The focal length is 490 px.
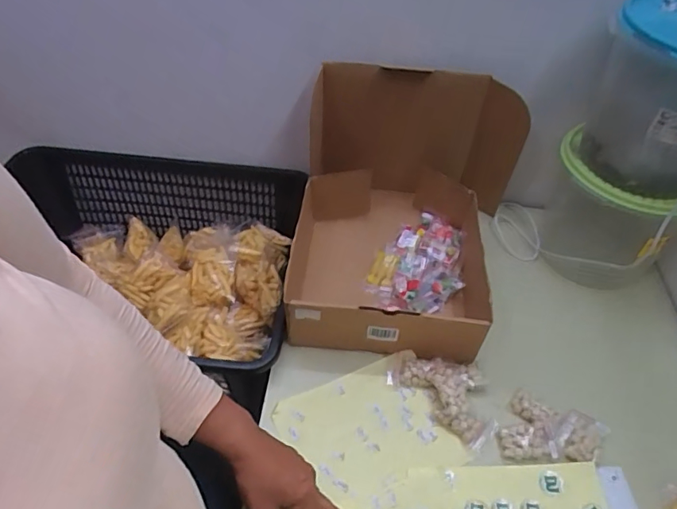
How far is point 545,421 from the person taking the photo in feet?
2.029

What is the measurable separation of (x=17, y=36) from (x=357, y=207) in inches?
23.91

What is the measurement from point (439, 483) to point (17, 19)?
2.936 feet

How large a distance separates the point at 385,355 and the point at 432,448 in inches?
5.49

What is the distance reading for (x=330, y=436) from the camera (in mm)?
612

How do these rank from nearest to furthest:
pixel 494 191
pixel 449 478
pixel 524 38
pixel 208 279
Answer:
pixel 449 478 → pixel 208 279 → pixel 494 191 → pixel 524 38

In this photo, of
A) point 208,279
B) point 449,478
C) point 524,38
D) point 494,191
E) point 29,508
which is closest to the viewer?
point 29,508

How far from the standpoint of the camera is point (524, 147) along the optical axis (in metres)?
0.837

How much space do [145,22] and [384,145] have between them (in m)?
0.422

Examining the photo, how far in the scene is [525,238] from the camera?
2.759 feet

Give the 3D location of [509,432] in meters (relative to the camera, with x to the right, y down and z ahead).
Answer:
(0.213, 0.221, 0.612)

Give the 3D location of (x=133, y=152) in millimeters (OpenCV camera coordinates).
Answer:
(-382, -190, 914)

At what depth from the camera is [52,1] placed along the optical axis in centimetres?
73.4

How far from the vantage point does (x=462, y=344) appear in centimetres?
63.5

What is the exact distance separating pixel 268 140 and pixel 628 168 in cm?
55.6

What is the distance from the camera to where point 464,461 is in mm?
595

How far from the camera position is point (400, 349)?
685mm

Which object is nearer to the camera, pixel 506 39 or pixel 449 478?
pixel 449 478

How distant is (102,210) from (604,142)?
904 millimetres

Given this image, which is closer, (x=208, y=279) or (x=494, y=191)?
(x=208, y=279)

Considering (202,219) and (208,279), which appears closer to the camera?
(208,279)

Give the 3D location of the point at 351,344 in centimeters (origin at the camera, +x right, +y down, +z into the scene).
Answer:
(1.9, 12.9, 70.5)

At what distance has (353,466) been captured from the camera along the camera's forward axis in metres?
0.589
